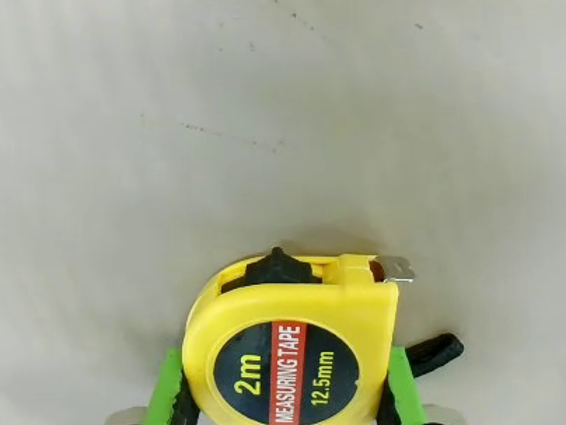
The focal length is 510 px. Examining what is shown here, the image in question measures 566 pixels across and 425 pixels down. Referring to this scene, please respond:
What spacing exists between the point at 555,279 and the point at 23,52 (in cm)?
16.5

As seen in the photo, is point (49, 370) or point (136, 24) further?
point (49, 370)

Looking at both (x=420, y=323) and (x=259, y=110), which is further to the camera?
(x=420, y=323)

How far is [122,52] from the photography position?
118 millimetres

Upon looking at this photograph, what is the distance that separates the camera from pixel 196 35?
0.12 m

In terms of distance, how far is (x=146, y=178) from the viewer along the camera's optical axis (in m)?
0.13

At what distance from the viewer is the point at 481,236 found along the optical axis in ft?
0.44

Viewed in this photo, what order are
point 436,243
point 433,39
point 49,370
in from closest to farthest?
1. point 433,39
2. point 436,243
3. point 49,370

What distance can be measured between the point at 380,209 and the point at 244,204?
3.6 cm

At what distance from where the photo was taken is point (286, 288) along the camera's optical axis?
0.372 feet

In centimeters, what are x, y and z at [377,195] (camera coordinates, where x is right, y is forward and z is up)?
(2.5, 13.1, 0.4)

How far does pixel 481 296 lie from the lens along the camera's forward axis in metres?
0.14

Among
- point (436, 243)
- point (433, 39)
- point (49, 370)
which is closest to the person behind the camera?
point (433, 39)

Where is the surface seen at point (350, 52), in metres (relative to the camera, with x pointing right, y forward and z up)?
(0.016, 0.116, 0.038)

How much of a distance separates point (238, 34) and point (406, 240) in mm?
70

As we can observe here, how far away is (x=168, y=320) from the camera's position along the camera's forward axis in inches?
5.97

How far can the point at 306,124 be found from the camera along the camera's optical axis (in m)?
0.12

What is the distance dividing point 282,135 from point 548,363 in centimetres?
11.9

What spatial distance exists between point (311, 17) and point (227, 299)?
6.8 cm

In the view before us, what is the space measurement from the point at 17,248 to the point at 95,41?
2.77 inches

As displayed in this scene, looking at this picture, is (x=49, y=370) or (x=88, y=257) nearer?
(x=88, y=257)

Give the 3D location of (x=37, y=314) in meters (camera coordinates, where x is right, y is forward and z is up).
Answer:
(-0.082, 0.155, -0.034)

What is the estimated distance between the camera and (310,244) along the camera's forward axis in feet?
0.45
